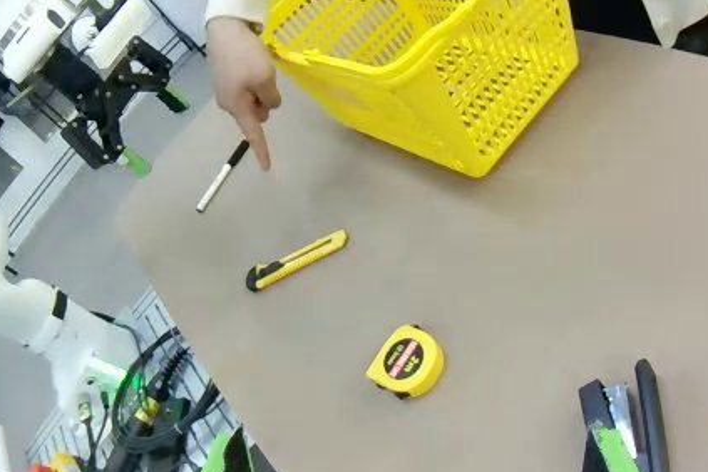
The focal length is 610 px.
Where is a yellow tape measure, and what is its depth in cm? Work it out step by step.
Pixel: (407, 365)
Edge pixels: (392, 390), (429, 334)
Apparent span = sqrt((429 - 392)^2 + (390 - 334)^2) = 67 px
True span ≈ 5.7 cm
Depth = focal length * true span / apparent span = 610 * 5.7 / 67 = 51.9 cm
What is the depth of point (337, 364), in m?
0.586
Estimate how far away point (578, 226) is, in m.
0.532
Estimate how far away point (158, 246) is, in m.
0.902
